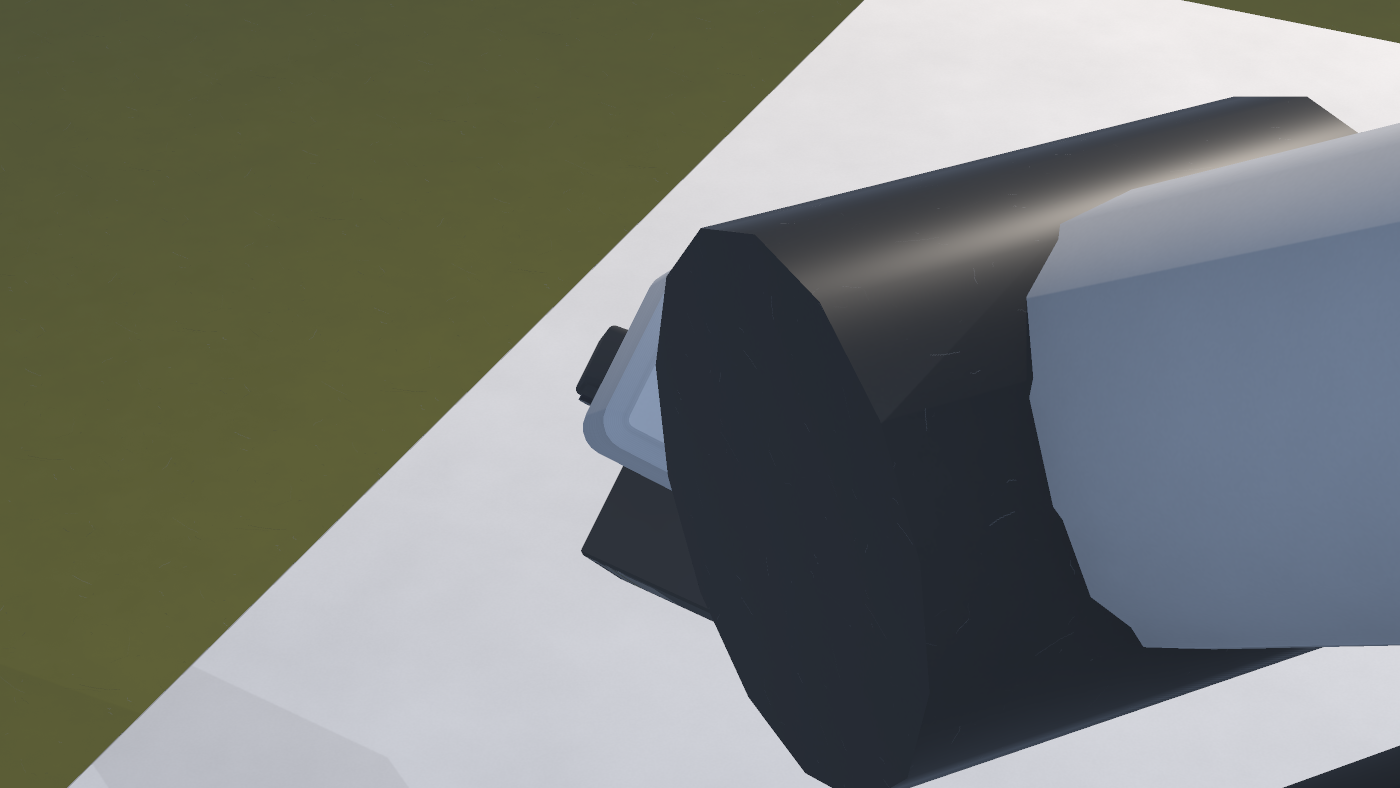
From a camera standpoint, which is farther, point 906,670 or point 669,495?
point 669,495

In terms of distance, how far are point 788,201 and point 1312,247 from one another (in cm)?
71.1

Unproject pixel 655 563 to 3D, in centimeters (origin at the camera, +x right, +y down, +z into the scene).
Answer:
(-1.2, 4.5, 70.6)

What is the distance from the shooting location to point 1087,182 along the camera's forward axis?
450 millimetres

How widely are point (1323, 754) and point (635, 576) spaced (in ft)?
0.764

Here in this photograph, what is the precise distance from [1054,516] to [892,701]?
0.042m

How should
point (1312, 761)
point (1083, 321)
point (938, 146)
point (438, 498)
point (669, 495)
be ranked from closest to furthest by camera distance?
point (1083, 321) → point (669, 495) → point (1312, 761) → point (438, 498) → point (938, 146)

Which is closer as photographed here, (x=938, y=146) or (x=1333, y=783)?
(x=1333, y=783)

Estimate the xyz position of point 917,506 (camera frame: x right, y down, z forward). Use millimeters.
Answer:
(33, 17, 410)

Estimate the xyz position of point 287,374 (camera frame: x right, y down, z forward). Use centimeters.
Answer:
(-34.1, -1.6, 220.3)

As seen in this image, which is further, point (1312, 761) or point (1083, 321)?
point (1312, 761)

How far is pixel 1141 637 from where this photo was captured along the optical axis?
434 millimetres

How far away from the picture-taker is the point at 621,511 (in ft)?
2.344

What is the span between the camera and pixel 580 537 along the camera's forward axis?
35.13 inches

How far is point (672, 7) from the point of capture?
2.772 metres

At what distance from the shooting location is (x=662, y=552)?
27.81 inches

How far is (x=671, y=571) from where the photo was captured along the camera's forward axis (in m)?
0.704

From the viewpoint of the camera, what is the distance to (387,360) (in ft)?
7.282

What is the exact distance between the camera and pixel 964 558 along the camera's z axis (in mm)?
412

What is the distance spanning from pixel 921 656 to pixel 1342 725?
16.95 inches

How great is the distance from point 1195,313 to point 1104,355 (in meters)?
0.020

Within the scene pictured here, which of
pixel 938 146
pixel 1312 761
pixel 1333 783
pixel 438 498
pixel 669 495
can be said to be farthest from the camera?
pixel 938 146

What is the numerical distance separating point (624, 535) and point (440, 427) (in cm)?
24.6
